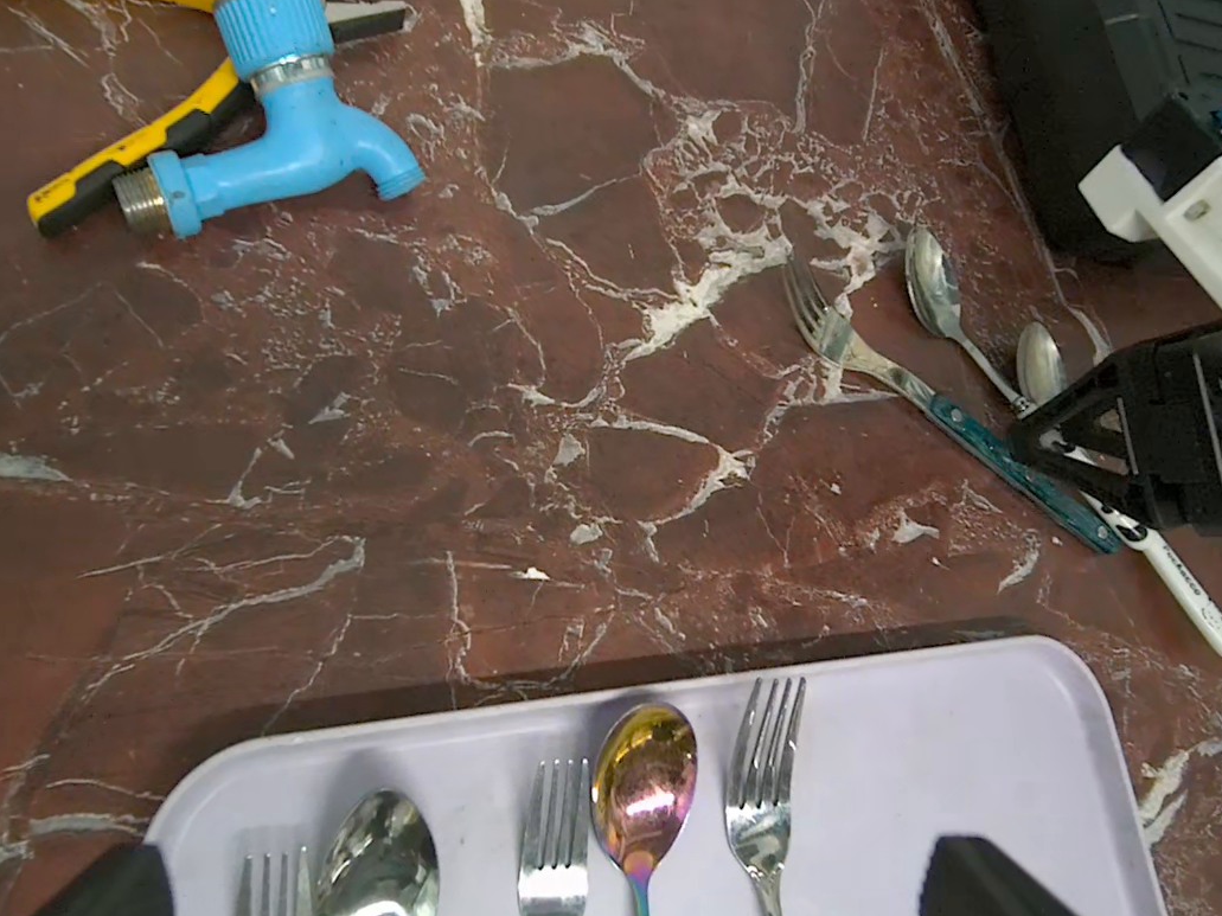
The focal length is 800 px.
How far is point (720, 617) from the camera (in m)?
0.319
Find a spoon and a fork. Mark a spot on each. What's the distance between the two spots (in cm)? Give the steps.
Spoon: pixel (377, 881), depth: about 23.3 cm
Fork: pixel (827, 332), depth: about 37.6 cm
Gap in the image plane: about 24.5 cm
Depth gap = 37.6 - 23.3 = 14.3 cm
Distance = sqrt(gap in the image plane^2 + depth gap^2) = sqrt(24.5^2 + 14.3^2) = 28.4 cm
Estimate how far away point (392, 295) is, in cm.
31.6
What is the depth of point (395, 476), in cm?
29.6
